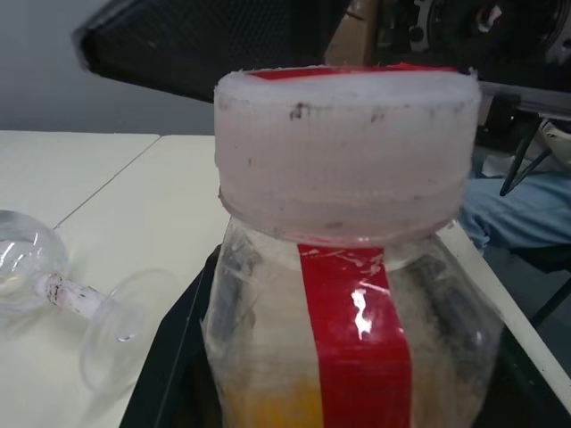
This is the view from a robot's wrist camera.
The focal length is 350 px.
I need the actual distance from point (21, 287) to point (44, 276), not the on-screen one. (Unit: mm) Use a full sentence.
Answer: The Euclidean distance from point (21, 287) to point (44, 276) measures 24 millimeters.
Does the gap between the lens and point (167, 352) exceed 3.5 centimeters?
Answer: Yep
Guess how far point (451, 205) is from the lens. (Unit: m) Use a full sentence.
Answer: In camera coordinates, point (451, 205) has a depth of 0.062 meters.
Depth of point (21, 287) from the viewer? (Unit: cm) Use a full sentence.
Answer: Point (21, 287) is at a depth of 24.9 centimeters.
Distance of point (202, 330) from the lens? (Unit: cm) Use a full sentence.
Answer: Point (202, 330) appears at a camera distance of 6.6 centimeters.
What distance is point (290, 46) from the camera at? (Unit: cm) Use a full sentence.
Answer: The z-distance from the camera to point (290, 46) is 8.3 centimeters.
